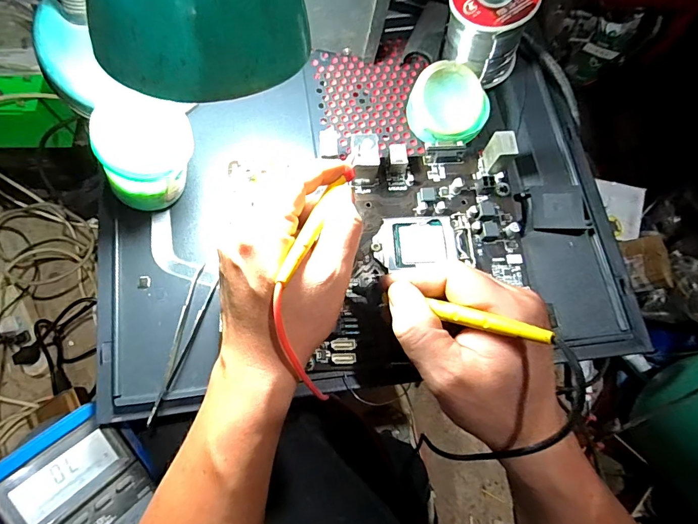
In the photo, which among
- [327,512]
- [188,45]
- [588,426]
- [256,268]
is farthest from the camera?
[588,426]

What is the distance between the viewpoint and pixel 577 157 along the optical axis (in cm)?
34.2

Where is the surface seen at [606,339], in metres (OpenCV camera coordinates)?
(0.180, 0.054, 0.305)

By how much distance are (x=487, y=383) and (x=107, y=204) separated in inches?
11.43

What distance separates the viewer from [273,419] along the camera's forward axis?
8.53 inches

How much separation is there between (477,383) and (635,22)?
0.67m

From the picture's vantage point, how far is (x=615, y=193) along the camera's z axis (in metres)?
0.72

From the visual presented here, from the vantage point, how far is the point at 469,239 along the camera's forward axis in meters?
0.32

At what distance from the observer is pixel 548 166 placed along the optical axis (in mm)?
339

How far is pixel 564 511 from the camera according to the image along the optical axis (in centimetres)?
23.4

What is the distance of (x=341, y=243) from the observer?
0.23 metres

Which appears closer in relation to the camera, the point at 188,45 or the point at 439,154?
the point at 188,45

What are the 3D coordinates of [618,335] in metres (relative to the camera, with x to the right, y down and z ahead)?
(0.187, 0.052, 0.304)

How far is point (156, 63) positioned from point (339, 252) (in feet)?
0.42

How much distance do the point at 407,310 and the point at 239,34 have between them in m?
0.16

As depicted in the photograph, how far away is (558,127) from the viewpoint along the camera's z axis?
1.137 ft

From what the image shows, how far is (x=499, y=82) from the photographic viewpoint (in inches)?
14.11

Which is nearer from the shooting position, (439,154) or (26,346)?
(439,154)

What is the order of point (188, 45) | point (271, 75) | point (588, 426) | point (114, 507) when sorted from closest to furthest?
point (188, 45)
point (271, 75)
point (114, 507)
point (588, 426)

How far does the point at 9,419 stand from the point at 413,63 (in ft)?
2.80

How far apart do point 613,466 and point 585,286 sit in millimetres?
444

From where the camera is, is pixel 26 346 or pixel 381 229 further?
pixel 26 346

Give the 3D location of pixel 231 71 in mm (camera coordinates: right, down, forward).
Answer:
(-52, -83, 171)
